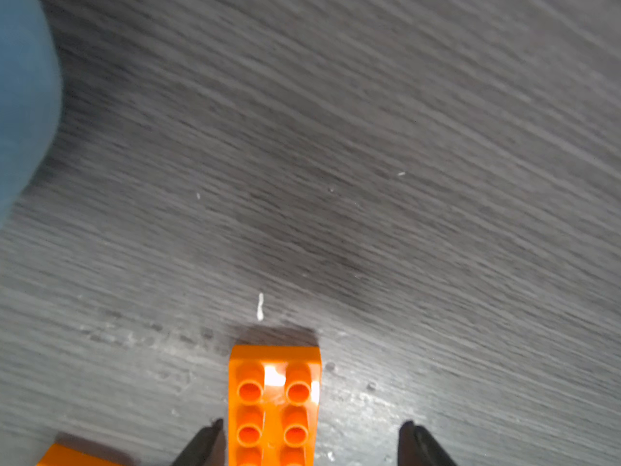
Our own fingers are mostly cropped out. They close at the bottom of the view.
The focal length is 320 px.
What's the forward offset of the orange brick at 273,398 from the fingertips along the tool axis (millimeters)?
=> 16 millimeters
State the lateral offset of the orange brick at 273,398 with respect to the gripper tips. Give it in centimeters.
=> 1.1 centimeters to the left
